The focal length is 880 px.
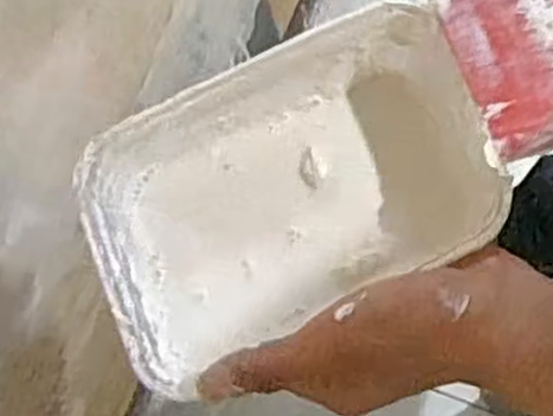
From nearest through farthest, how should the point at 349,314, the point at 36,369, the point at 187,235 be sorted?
the point at 349,314, the point at 187,235, the point at 36,369

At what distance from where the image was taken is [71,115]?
0.793 metres

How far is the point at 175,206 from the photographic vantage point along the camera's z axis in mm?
406

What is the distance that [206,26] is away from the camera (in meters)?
1.012

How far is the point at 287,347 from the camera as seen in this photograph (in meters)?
0.343

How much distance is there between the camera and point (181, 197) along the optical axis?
40.6 centimetres

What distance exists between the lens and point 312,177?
39.8 centimetres

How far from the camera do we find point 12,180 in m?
0.740

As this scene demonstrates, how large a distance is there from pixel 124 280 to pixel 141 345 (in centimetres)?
2.8

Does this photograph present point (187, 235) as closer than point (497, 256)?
No

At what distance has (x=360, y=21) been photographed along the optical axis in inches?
14.79

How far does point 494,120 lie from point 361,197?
76 mm

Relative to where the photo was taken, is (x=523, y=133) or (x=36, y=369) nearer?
(x=523, y=133)

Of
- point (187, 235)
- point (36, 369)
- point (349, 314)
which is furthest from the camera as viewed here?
point (36, 369)

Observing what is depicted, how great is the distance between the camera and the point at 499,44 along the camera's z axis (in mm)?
360

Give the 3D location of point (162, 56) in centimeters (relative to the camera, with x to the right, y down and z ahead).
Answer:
(-11.5, -15.6, 92.6)

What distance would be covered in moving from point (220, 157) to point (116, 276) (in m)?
0.073

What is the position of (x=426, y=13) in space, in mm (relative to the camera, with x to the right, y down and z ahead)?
(65, -84, 374)

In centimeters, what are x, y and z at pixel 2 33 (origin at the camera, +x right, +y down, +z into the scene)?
(-19.6, -12.7, 66.9)

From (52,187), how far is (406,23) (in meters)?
0.487

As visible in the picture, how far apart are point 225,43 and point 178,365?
74.9cm

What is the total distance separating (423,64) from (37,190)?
1.541 feet

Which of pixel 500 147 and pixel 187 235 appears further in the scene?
pixel 187 235
